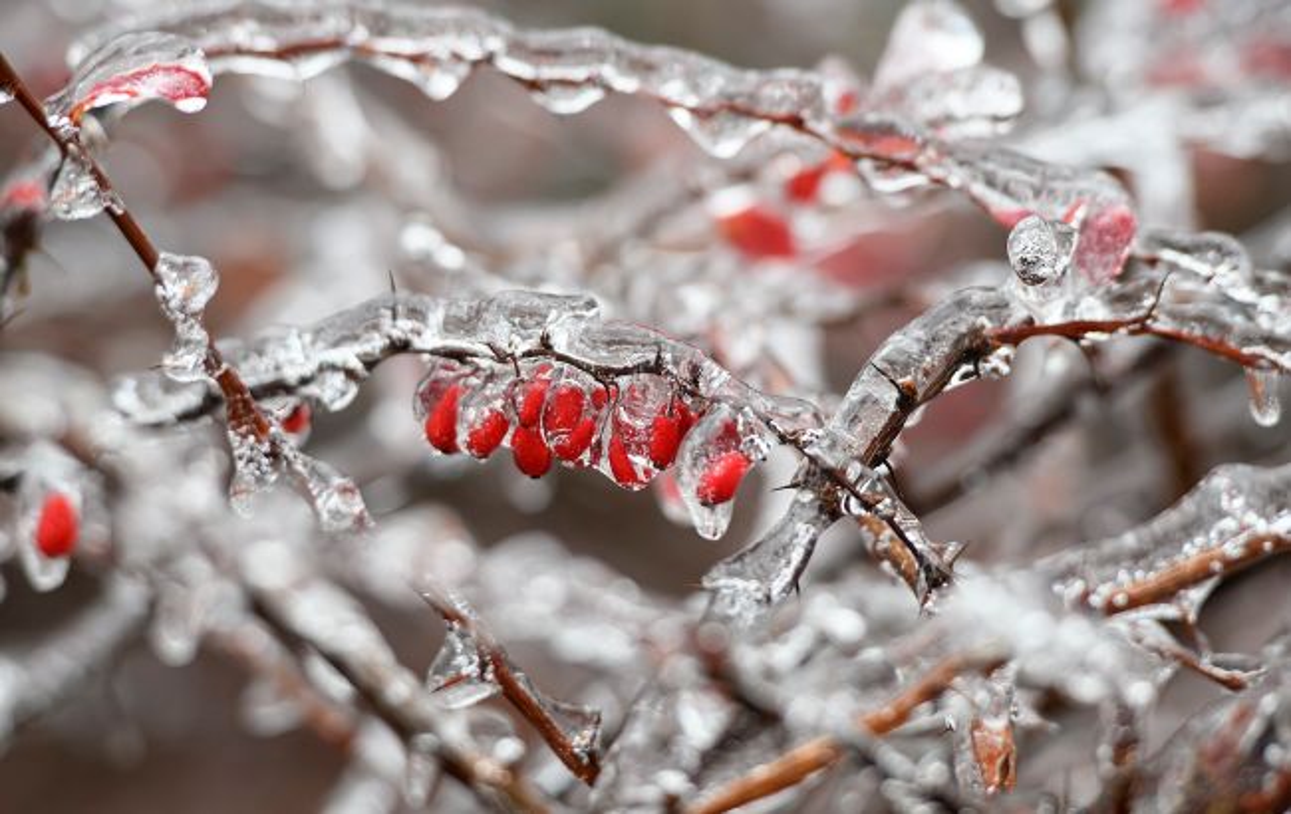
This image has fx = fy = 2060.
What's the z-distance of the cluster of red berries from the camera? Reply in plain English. The estimated depth of the cluster of red berries from the camera is 0.301 m.
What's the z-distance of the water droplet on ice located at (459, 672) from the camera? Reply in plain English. The estimated depth of the water droplet on ice located at (459, 672) from the camera is 0.307 m.
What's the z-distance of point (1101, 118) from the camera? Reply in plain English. The estimated depth of point (1101, 118) from the camera is 0.440 m.
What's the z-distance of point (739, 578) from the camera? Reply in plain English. The estimated depth of point (739, 578) from the camera is 0.289 m.
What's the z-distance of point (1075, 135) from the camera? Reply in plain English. The estimated depth of point (1075, 135) from the camera is 0.436 m.
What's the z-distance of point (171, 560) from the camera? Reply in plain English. The estimated depth of point (171, 560) from the camera is 0.450 m.
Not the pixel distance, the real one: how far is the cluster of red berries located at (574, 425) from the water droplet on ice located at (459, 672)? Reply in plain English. The cluster of red berries located at (574, 425) and the water droplet on ice located at (459, 672) are 0.041 m apart.
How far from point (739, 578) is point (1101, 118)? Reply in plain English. Point (739, 578) lies at a distance from point (1101, 118) of about 0.193 m.
